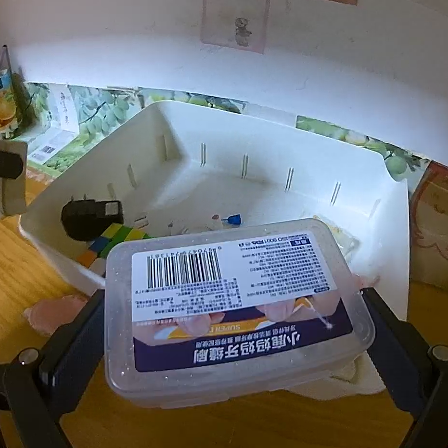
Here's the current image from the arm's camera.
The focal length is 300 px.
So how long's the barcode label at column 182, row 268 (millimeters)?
26 mm

